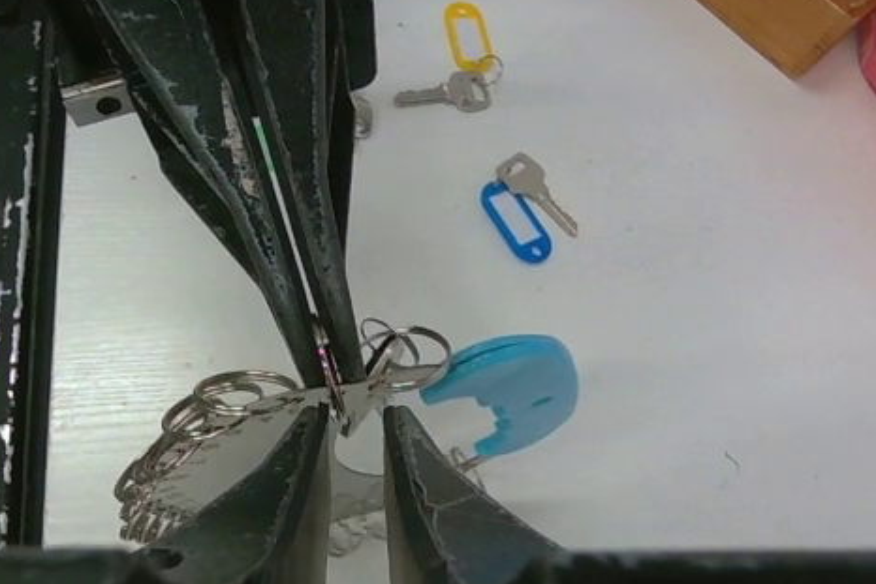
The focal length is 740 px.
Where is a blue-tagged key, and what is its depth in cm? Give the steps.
Pixel: (506, 207)
Endpoints: (490, 182), (542, 261)
Apparent size = √((542 − 490)² + (261 − 182)²) = 95 px
Real size ≈ 4.8 cm
Depth = focal length × real size / apparent size = 740 × 4.8 / 95 = 37.4 cm
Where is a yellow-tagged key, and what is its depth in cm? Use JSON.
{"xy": [465, 19], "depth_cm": 40.7}
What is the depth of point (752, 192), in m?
0.392
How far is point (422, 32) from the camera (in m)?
0.401
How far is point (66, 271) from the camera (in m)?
0.332
